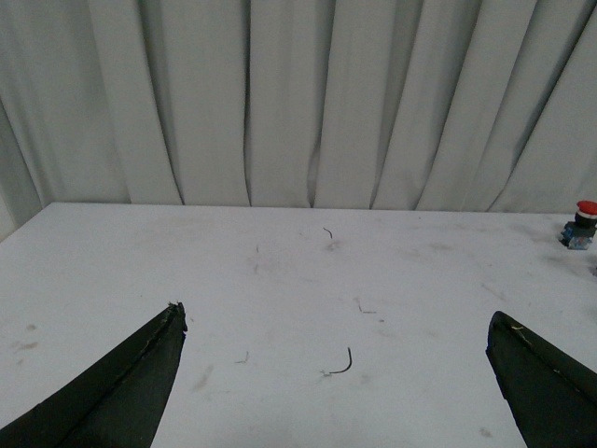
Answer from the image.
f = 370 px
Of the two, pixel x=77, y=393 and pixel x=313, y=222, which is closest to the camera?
pixel x=77, y=393
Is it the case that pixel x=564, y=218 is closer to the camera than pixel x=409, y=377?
No
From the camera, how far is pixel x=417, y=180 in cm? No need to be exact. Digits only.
67
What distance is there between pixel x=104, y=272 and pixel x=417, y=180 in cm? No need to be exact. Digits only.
53
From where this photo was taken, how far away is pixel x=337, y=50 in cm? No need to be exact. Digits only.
52
